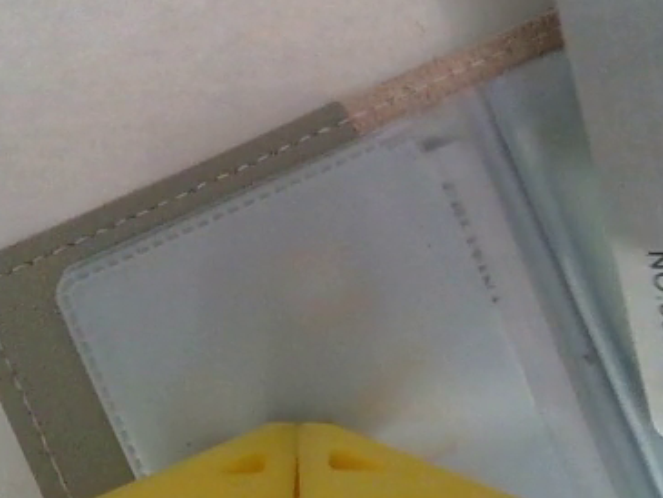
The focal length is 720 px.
The range from the camera to the surface at (x=53, y=366) is 9.9 cm.
The surface at (x=449, y=20) lies at roughly 10.0 cm from the camera.
From where the picture was taken, the surface at (x=166, y=342) is about 10.1 cm away.
From where the picture was taken, the surface at (x=465, y=51) is about 10.1 cm away.
As the crow flies, the surface at (x=449, y=20) to the surface at (x=35, y=6) is 5.8 cm.
The surface at (x=73, y=219) has a depth from the camera of 9.7 cm.
The photo places the surface at (x=35, y=6) at a depth of 9.3 cm.
The camera sees the surface at (x=77, y=186) at a depth of 9.7 cm.
